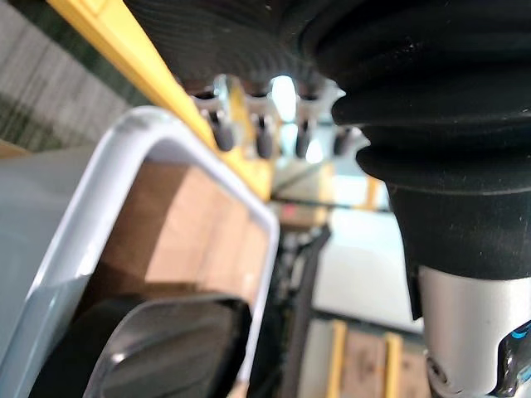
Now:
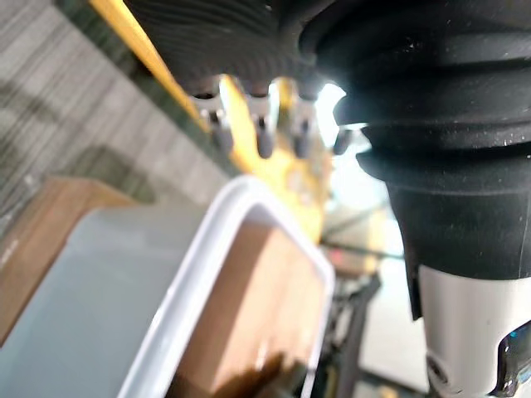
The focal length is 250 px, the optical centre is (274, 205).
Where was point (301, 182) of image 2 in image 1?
[245, 135]
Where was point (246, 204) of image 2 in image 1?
[149, 134]
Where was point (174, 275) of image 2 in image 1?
[56, 221]
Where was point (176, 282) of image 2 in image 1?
[58, 229]
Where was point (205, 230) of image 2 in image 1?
[92, 166]
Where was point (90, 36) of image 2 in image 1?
out of view
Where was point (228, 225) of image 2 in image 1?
[125, 159]
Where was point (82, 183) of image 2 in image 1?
out of view
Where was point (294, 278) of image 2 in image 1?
[228, 223]
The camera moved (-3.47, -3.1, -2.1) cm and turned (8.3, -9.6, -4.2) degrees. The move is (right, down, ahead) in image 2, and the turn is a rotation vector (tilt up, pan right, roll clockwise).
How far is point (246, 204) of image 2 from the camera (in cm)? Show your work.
Match in image 1: (149, 134)
Lens distortion: small
Without the rotation = (149, 134) rotated by (-8.3, 9.6, 4.2) degrees = (204, 168)
Parallax in x = 204 - 246 = -42 px
Pixels from centre = 204 - 274 = -70 px
Depth = (focal length * move right - pixels from centre * move ahead) / parallax = (250 * (-3.47) - (-70) * (-2.1)) / (-42) = (-867.5 - 147) / (-42) = -1014.5 / (-42) = 24.2 cm
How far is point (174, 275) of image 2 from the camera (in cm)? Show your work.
Match in image 1: (56, 221)
Lens distortion: small
Without the rotation = (56, 221) rotated by (-8.3, 9.6, 4.2) degrees = (117, 241)
Parallax in x = 117 - 174 = -57 px
Pixels from centre = 117 - 274 = -157 px
Depth = (focal length * move right - pixels from centre * move ahead) / parallax = (250 * (-3.47) - (-157) * (-2.1)) / (-57) = (-867.5 - 329.7) / (-57) = -1197.2 / (-57) = 21.0 cm
